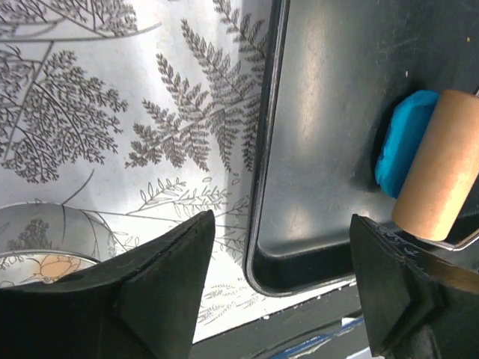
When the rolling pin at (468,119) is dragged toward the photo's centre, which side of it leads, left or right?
left
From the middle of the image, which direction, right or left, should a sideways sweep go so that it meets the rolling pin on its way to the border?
right
